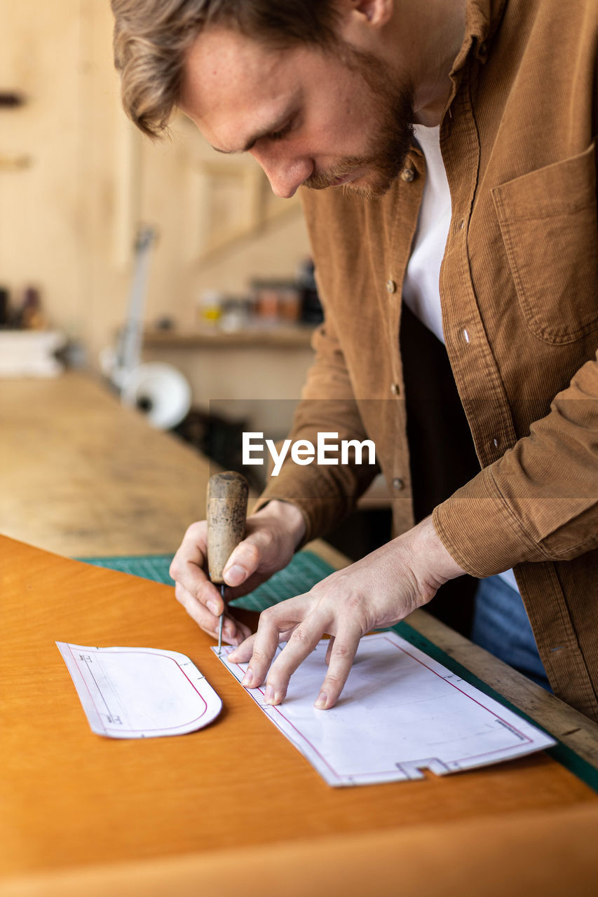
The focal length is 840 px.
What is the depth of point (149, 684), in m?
0.809
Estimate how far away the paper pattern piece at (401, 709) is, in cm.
75.2
